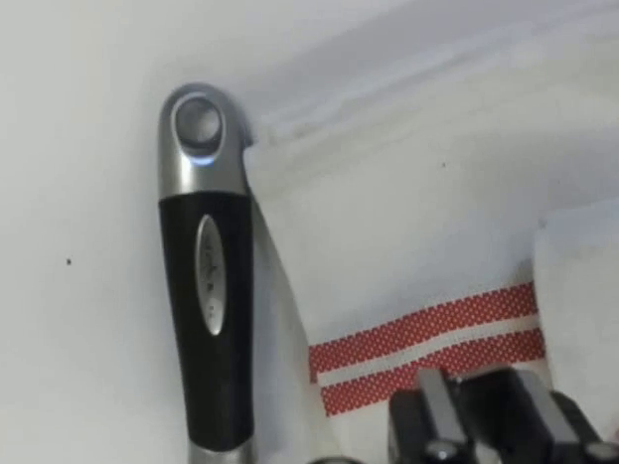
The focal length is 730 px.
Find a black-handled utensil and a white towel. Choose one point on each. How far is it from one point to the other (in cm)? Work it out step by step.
Black-handled utensil: pixel (214, 309), depth: about 23.2 cm
White towel: pixel (501, 189), depth: about 21.1 cm
Difference across the image: about 9.3 cm
Depth difference = 23.2 - 21.1 = 2.1 cm
Total distance = sqrt(difference across the image^2 + depth difference^2) = sqrt(9.3^2 + 2.1^2) = 9.5 cm
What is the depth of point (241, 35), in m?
0.224
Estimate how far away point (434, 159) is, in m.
0.212
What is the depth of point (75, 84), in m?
0.232
